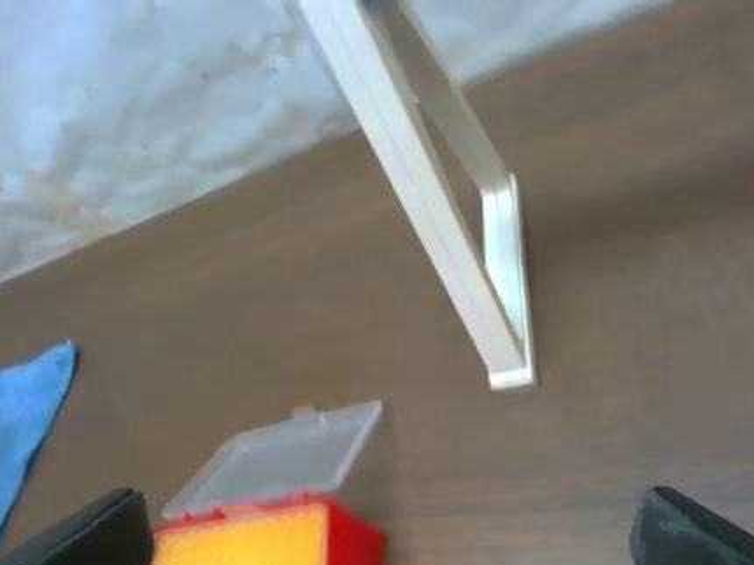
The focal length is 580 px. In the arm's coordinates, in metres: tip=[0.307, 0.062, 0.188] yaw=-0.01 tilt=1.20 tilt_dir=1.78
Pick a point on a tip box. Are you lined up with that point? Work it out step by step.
Tip box: pixel (270, 553)
Where the gripper would land if lowered vertically: below the picture
Gap right in the picture ≈ -0.146 m
Gap up in the picture ≈ 0.047 m
Picture right, in the arm's axes = (cos(yaw), sin(yaw)) = (cos(-0.01), sin(-0.01)) = (1.000, -0.010)
Picture up, in the arm's axes = (-sin(yaw), cos(yaw)) = (0.010, 1.000)
Move = gap right × picture right + gap up × picture up = -0.146 × (1.000, -0.010) + 0.047 × (0.010, 1.000) = (-0.146, 0.048) m
Target = tip + move = (0.307, 0.062) + (-0.146, 0.048) = (0.161, 0.110) m
Length of the move = √((-0.146)² + 0.048²) = 0.154 m
Lined up (within 0.02 m)? 0.154 ≥ 0.02, so no
